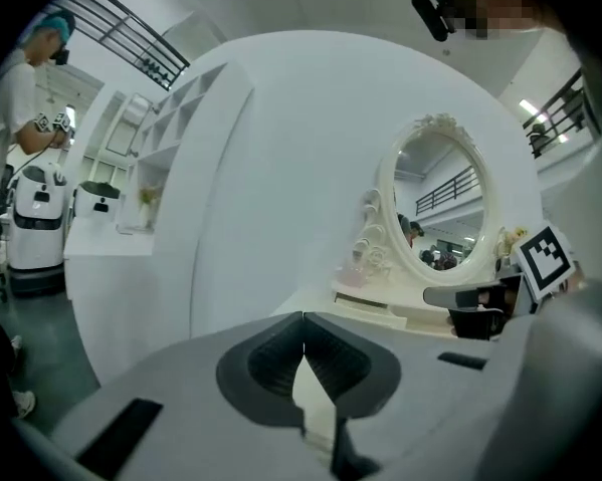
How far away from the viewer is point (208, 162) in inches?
25.24

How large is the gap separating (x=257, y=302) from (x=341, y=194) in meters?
0.553

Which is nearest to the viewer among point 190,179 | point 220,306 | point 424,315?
point 424,315

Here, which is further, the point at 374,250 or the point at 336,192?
the point at 336,192

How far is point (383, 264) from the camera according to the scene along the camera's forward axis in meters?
0.458

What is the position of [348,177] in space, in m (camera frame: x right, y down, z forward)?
(0.180, -0.242, 0.540)

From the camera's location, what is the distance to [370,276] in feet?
1.534

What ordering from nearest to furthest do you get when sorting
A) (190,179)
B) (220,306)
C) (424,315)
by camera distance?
(424,315)
(190,179)
(220,306)

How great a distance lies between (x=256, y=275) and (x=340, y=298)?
0.364 m

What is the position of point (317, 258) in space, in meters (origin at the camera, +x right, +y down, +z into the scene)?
(0.059, 0.067, 0.552)

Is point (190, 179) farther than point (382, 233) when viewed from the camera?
Yes

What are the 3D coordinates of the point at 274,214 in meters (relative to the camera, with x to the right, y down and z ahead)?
(-0.107, -0.107, 0.607)

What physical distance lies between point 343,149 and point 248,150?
0.456 metres

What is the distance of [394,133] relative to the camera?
1.591ft

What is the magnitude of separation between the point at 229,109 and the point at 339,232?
882 mm

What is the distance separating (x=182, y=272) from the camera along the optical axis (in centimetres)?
63.4

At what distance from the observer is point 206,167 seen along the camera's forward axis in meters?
0.639

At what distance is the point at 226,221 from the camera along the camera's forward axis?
2.192 feet

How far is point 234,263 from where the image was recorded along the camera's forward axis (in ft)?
2.107

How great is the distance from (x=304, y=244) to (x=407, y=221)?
0.380 metres

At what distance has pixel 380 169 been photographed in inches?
18.80

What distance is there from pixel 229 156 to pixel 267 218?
43.9 centimetres

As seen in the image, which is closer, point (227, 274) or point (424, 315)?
point (424, 315)
